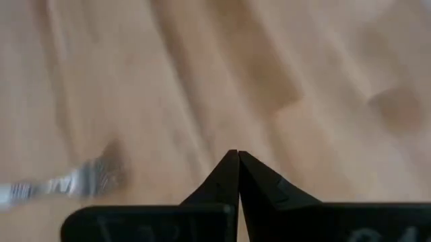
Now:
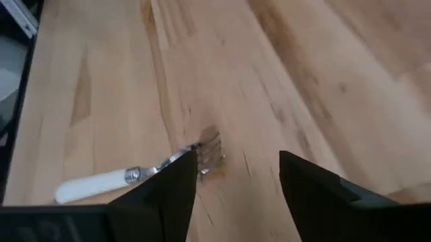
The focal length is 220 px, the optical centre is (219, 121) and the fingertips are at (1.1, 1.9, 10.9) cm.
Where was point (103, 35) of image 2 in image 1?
out of view
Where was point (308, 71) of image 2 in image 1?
[201, 105]
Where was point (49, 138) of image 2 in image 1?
out of view
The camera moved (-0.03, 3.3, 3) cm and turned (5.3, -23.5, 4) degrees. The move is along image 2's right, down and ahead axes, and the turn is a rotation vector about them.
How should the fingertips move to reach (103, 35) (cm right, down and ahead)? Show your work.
Same point in image 1: out of view, so can't triangulate
Depth ≈ 26.8 cm
Right of the camera ≈ -14.3 cm
Down from the camera ≈ -10.6 cm
From the fingertips = (right, down, depth) - fingertips = (-14.3, -10.6, 26.8) - (1.1, 1.9, 10.9) = (-15.4, -12.5, 15.9) cm
Would the fingertips close on that exact spot? no
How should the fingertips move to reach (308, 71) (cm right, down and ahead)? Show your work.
Same point in image 1: (201, 105)
Lens distortion: small
With the camera's turn undone = (201, 105) rotated by (-5.3, 23.5, -4) degrees = (293, 123)
Disparity in y = 123 - 71 = 52 px
Pixels from centre = 123 - 121 = 2 px
Depth = (focal length · move down - pixels from centre · move ahead) / disparity = (220 · 3.3 - 2 · 3) / 52 = (726 - 6) / 52 = 720 / 52 = 13.8 cm
Right of the camera = (x - centre x) · depth / focal length = (308 - 219) · 13.8 / 220 = 5.6 cm
Down from the camera = (y - centre y) · depth / focal length = (71 - 121) · 13.8 / 220 = -3.1 cm
From the fingertips = (right, down, depth) - fingertips = (5.6, -3.1, 13.8) - (1.1, 1.9, 10.9) = (4.5, -5.0, 2.9) cm
Would the fingertips close on that exact spot? no
